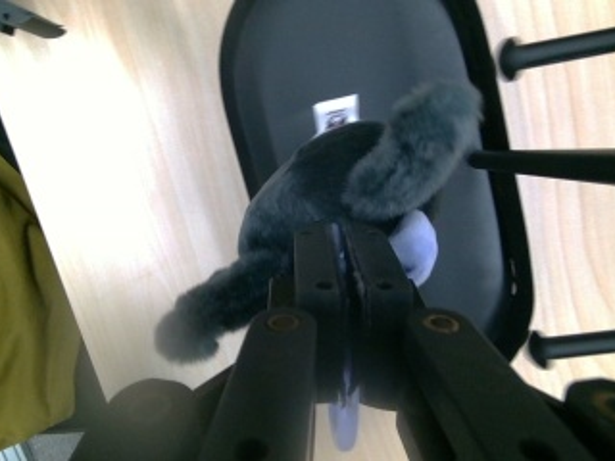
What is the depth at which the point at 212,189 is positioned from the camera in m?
0.288

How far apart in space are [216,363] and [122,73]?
8.22 inches

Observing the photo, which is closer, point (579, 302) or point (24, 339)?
point (579, 302)

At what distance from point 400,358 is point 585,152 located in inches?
4.76

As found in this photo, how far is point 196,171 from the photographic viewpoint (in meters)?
0.286

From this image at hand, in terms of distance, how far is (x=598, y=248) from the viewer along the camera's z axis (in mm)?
276

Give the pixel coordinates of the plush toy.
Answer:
[344,181]

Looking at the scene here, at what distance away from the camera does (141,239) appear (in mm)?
300

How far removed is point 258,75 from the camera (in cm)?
26.9

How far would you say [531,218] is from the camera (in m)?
0.275

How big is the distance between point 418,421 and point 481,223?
227mm

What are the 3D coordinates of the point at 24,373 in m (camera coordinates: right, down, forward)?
(-0.256, 0.130, 0.370)

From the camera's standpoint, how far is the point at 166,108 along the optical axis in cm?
27.8

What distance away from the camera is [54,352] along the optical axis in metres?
0.381

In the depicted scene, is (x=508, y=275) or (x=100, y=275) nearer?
(x=508, y=275)

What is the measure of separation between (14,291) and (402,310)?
383mm

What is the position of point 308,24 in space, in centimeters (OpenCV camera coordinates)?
(0.1, -12.9, 26.0)
